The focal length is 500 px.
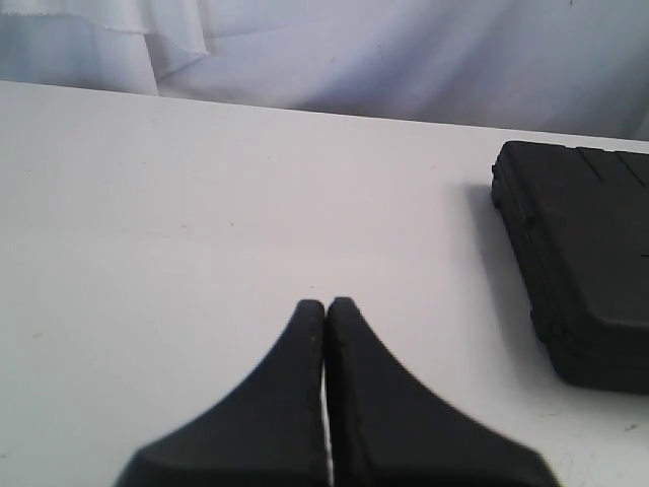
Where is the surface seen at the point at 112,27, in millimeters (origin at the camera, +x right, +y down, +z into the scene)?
(-311, -285, 744)

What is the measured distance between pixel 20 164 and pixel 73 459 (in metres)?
0.362

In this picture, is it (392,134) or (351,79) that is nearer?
(392,134)

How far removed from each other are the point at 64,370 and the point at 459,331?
0.266m

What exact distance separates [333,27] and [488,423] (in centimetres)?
63.6

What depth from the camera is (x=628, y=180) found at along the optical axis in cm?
45.0

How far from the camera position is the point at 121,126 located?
0.613 metres

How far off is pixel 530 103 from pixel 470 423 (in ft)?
2.866

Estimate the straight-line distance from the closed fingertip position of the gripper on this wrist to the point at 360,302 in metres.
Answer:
0.264

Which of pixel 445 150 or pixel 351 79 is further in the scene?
pixel 351 79

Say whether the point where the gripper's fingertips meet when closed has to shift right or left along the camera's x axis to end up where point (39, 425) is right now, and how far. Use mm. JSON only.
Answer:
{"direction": "left", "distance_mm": 163}

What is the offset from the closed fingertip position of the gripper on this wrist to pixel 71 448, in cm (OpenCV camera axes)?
(-13.9, 9.3, 15.6)

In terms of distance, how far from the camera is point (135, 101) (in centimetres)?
67.7

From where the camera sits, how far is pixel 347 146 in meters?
0.602

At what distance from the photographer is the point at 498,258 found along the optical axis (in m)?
0.436

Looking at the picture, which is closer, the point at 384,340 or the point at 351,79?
the point at 384,340

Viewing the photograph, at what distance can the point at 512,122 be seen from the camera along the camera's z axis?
34.05 inches

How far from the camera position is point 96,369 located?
1.045ft

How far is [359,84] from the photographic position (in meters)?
0.818

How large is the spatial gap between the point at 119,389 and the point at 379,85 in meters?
0.644

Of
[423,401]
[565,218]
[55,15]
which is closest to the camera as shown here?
[423,401]

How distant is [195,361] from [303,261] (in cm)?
12.6

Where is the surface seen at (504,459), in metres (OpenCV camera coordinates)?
(0.020, 0.026, 0.055)

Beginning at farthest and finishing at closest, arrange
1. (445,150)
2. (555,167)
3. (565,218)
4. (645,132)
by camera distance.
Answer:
(645,132), (445,150), (555,167), (565,218)

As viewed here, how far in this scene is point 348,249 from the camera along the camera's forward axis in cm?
43.5

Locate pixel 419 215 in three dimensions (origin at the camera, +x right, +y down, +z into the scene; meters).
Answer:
(0.094, -0.005, 0.485)

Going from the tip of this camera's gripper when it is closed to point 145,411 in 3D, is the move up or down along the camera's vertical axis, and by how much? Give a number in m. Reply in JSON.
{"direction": "down", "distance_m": 0.080}
